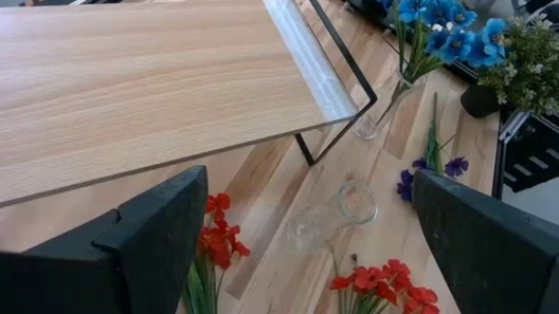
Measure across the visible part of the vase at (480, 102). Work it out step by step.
Actual size ≈ 6.9 cm
Endpoints: (472, 84), (486, 115)
Size in the image = √((486 - 472)² + (115 - 84)²) = 34 px
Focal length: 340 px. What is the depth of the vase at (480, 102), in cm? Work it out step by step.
Depth = focal length · actual size / size in the image = 340 · 6.9 / 34 = 69.0 cm
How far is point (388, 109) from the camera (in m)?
0.544
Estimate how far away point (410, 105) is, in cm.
66.4
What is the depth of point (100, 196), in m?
0.404
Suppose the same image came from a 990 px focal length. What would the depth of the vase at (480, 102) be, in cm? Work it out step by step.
Depth = focal length · actual size / size in the image = 990 · 6.9 / 34 = 200.9 cm
